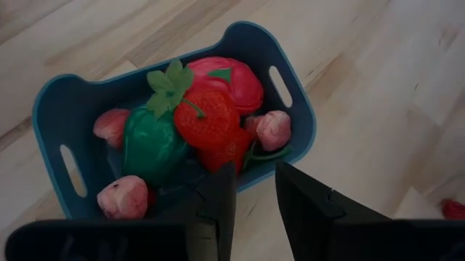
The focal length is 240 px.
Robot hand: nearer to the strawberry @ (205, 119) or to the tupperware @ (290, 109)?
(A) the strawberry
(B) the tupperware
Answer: (A)
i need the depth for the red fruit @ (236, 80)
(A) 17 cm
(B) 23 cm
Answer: (A)
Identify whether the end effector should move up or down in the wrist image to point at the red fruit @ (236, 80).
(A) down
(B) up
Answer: (B)
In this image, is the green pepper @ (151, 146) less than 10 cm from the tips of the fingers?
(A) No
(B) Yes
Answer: (B)
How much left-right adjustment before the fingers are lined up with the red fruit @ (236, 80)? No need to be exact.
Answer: left 1 cm
